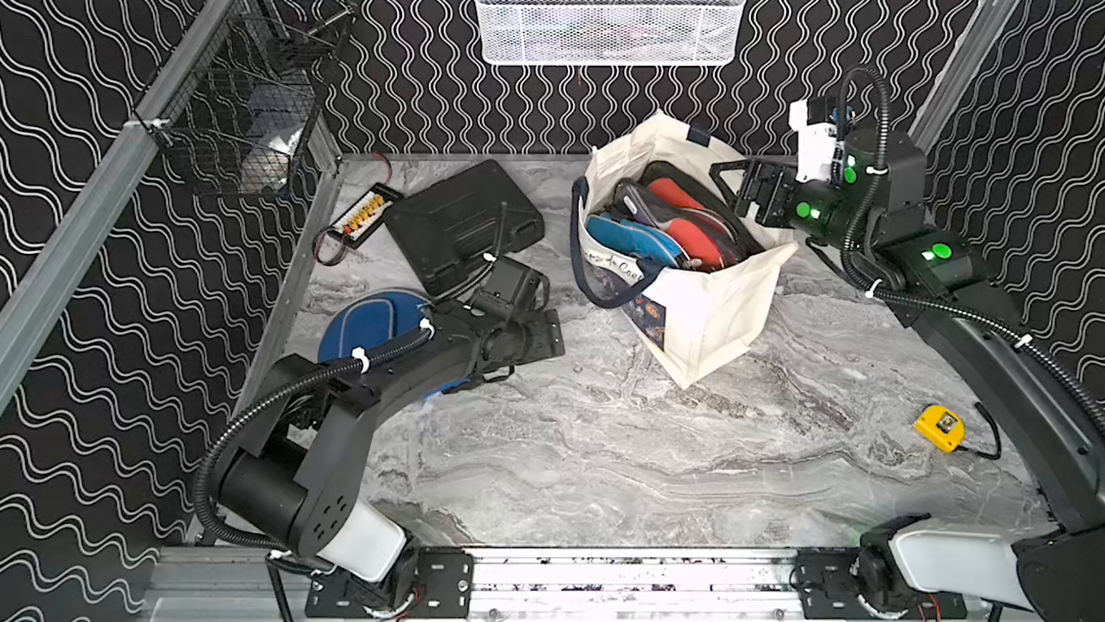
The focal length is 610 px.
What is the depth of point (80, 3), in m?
0.66
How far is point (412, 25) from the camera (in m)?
1.05
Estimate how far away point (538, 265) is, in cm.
107.3
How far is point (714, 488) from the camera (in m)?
0.84
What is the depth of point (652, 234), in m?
0.88
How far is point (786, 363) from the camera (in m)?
0.95
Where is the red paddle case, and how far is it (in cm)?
(705, 234), 87.8 cm
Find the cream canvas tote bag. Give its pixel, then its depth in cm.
(661, 234), 87.8 cm
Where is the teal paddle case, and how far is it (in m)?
(618, 234), 0.955 m
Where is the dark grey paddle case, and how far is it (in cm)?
(667, 190), 99.4 cm
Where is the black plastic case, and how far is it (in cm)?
(433, 227), 104.7 cm
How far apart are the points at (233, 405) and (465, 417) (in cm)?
37.4
